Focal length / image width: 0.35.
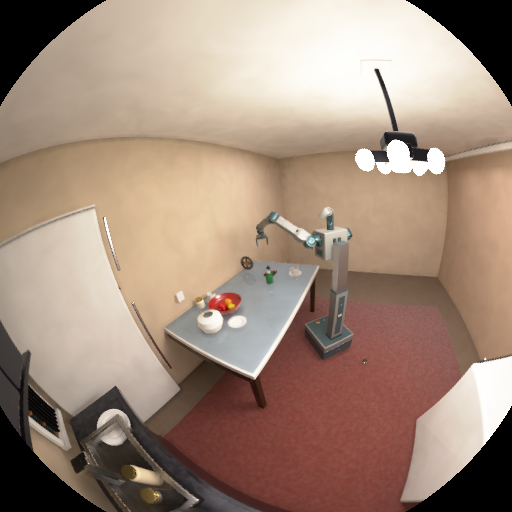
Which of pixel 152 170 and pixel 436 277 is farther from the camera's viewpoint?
pixel 436 277

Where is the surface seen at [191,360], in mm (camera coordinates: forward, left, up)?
(1881, 810, -1313)

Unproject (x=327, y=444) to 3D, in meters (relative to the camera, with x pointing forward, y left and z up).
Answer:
(0.832, -0.621, -1.638)

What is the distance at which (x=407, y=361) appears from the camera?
1.338 m

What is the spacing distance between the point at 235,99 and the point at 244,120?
46.8 cm

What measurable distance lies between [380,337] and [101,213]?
3.371 meters

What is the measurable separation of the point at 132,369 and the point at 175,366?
0.625 metres

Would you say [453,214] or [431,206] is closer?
[453,214]

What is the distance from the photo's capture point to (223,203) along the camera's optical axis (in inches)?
90.06

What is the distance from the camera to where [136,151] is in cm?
117.1

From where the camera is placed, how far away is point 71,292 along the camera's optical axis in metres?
0.754

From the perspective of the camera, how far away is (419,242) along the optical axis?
271.2 cm

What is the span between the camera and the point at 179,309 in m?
1.764

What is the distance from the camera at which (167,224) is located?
1596 millimetres

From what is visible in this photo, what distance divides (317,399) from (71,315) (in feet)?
7.487

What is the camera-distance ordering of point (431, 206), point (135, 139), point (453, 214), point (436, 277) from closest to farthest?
point (135, 139) < point (453, 214) < point (431, 206) < point (436, 277)

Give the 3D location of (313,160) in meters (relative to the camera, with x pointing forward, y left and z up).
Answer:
(3.352, -1.243, 2.065)

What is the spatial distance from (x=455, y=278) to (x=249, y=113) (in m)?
4.227

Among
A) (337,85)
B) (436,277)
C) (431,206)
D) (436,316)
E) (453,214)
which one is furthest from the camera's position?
(436,277)

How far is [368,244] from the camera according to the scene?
3392 mm

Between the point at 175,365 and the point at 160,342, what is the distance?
40.3cm

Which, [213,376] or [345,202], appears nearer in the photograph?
[213,376]

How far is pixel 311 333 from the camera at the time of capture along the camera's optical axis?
200.6cm
